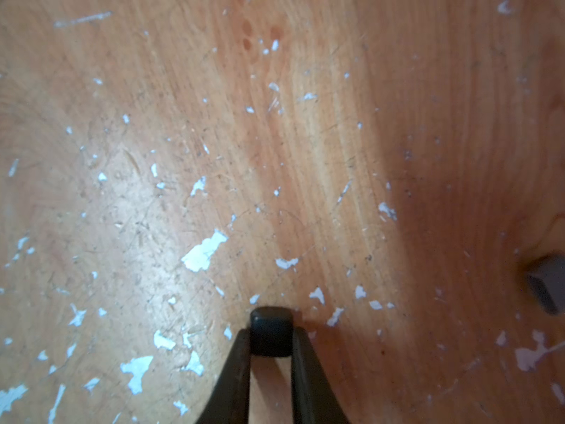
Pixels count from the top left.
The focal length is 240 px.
Report the point-to-point distance between the spot at column 115, row 82 and the spot at column 180, row 280. Roughly is fine. Answer in a sentence. -> Taking depth into account, the spot at column 115, row 82 and the spot at column 180, row 280 are 8 centimetres apart.
What is the Euclidean distance between the spot at column 346, row 232 and the spot at column 78, row 252? Roughly is fine. Answer in a sentence. -> In the real scene, the spot at column 346, row 232 and the spot at column 78, row 252 are separated by 11 centimetres, point to point.
What is the Euclidean distance between the spot at column 51, row 27 and the spot at column 543, row 37? Roughly is fine. Answer in a sentence. -> Going straight from the spot at column 51, row 27 to the spot at column 543, row 37 covers 19 centimetres.
What's the depth of the spot at column 51, row 27 in this frame? Roughly is fine. Answer in a sentence. -> From where the picture was taken, the spot at column 51, row 27 is about 8 centimetres away.
